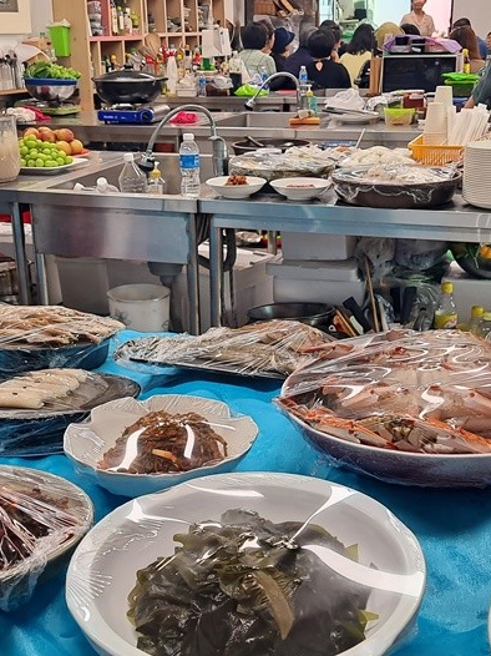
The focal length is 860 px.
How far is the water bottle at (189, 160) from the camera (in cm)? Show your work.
Endpoints: (189, 132), (189, 196)
Actual span ≈ 18.6 cm
Span in the image = 196 - 132 = 64 px
Depth = focal length * actual span / span in the image = 860 * 18.6 / 64 = 249.9 cm
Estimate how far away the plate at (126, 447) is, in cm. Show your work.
Endpoints: (73, 465), (250, 417)
Actual span ≈ 21.3 cm
Span in the image = sqrt((250 - 73)^2 + (465 - 417)^2) = 183 px
Depth = focal length * actual span / span in the image = 860 * 21.3 / 183 = 100.1 cm
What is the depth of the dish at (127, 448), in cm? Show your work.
Endpoints: (75, 469), (252, 419)
Actual span ≈ 21.4 cm
Span in the image = sqrt((252 - 75)^2 + (469 - 419)^2) = 184 px
Depth = focal length * actual span / span in the image = 860 * 21.4 / 184 = 100.0 cm
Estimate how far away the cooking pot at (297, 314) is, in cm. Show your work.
Endpoints: (249, 309), (333, 317)
Actual span ≈ 24.4 cm
Span in the image = sqrt((333 - 249)^2 + (317 - 309)^2) = 84 px
Depth = focal length * actual span / span in the image = 860 * 24.4 / 84 = 249.8 cm
